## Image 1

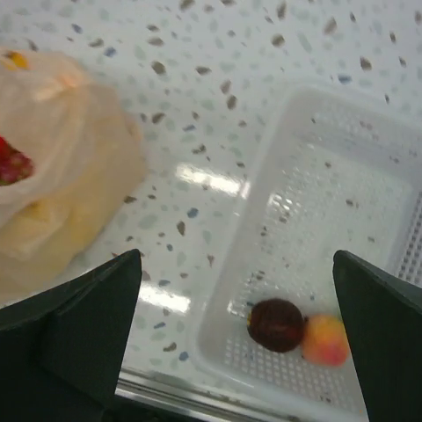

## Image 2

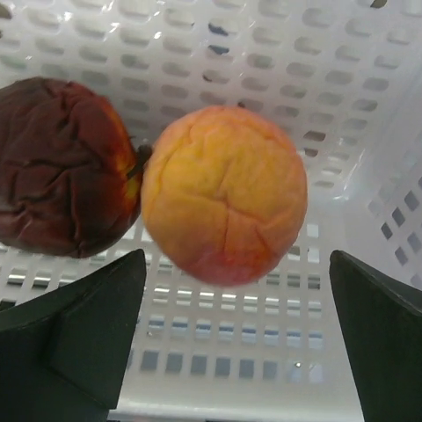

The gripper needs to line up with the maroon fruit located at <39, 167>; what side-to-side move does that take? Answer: Maybe 0.061 m left.
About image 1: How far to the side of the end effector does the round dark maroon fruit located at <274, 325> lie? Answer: Probably 0.043 m right.
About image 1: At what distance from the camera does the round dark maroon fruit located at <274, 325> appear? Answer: Looks like 0.413 m.
